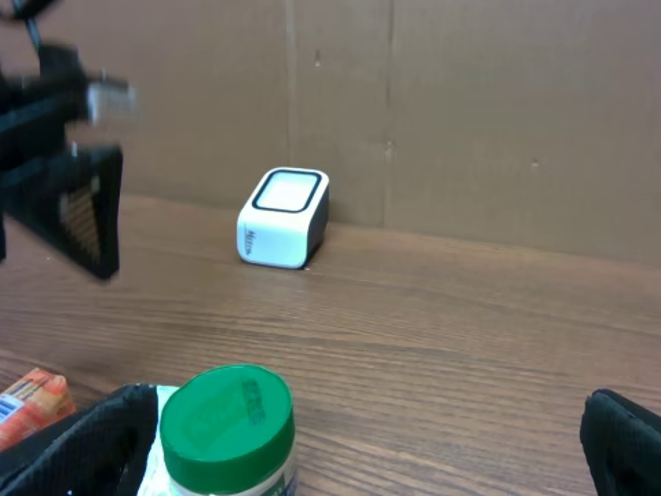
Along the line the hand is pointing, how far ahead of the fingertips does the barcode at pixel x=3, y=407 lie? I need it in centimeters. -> 12.4 centimeters
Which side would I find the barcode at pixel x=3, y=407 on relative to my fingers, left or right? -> Left
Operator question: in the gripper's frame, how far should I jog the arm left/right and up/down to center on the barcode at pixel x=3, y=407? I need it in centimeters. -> Left by 21.7 centimeters, down by 12.3 centimeters
